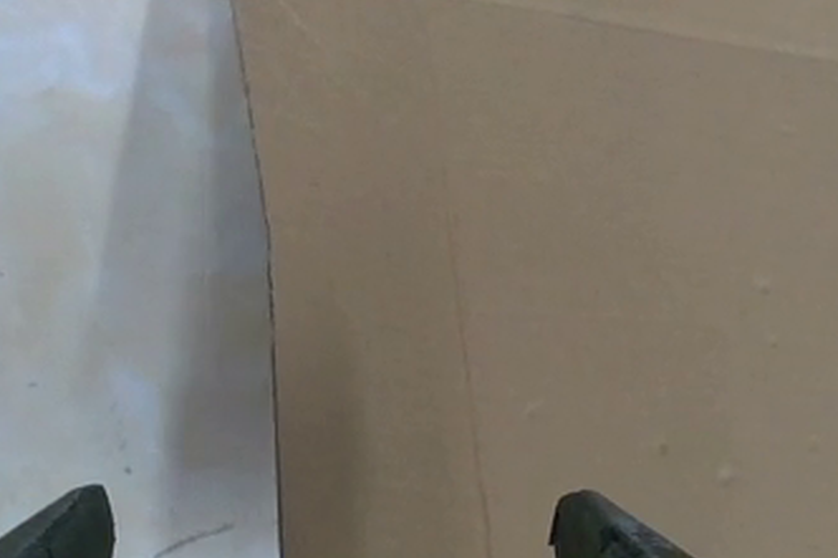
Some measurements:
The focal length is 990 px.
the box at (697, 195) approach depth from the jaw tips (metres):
0.123
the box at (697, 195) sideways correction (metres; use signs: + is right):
0.091
